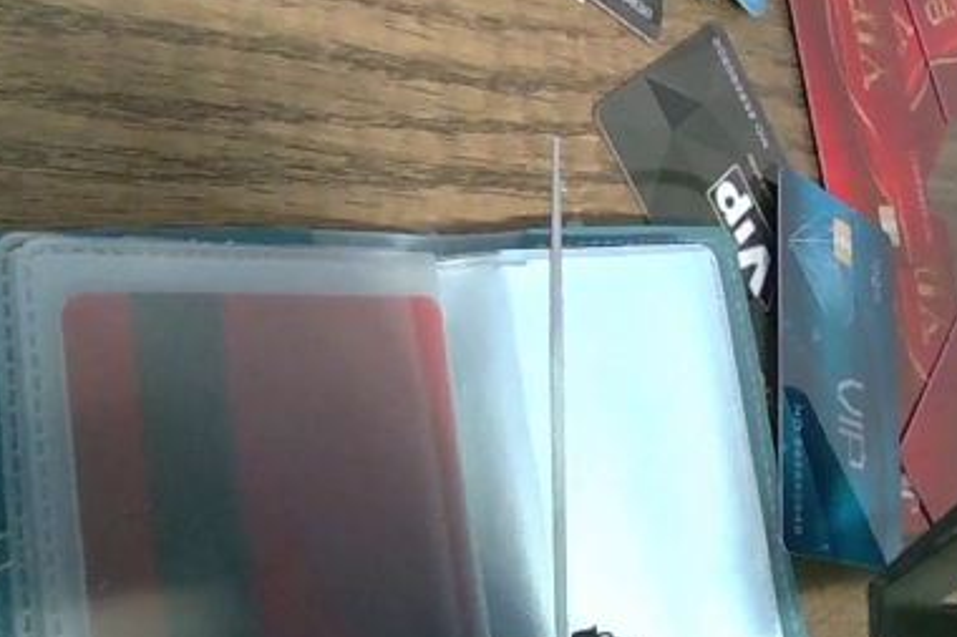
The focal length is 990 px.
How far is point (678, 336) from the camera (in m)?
0.175
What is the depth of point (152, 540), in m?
0.101
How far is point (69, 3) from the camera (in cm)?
12.3
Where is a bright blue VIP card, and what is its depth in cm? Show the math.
Location: (839, 331)
Opposite edges: (834, 201), (843, 563)
Size in the image = √((843 − 834)² + (563 − 201)²) = 362 px
Real size ≈ 8.5 cm
Depth = focal length × real size ÷ size in the image = 990 × 8.5 ÷ 362 = 23.2 cm
